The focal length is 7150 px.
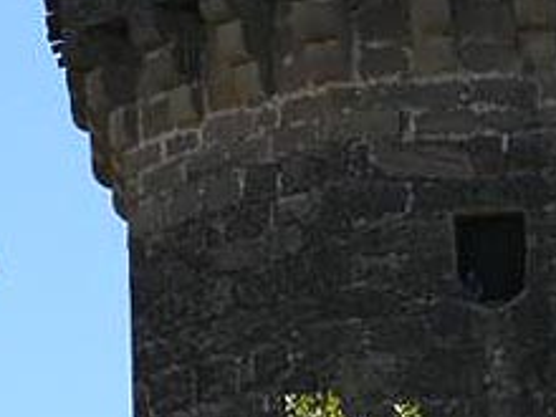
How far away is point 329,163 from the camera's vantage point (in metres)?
31.2

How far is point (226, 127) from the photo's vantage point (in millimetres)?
31634

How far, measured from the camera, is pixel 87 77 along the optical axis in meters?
32.3

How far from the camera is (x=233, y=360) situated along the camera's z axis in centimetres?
3125

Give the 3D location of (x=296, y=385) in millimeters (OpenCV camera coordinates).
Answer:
(82, 764, 30910)

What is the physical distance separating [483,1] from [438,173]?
773mm

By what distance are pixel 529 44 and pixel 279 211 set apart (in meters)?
1.34

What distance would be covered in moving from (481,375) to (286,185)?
1.32 metres

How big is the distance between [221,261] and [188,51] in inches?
39.4

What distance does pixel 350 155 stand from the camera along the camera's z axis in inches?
1225

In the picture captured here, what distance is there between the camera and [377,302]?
30875 millimetres

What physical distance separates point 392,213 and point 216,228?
0.93 meters

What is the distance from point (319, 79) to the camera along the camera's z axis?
1230 inches

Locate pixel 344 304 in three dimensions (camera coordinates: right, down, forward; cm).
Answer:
(29, 41, 3092)

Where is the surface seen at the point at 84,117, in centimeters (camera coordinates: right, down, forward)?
(-88, -41, 3261)

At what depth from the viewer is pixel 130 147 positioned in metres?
32.2

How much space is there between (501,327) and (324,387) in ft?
2.64

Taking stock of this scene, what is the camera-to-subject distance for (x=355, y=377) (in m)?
30.8
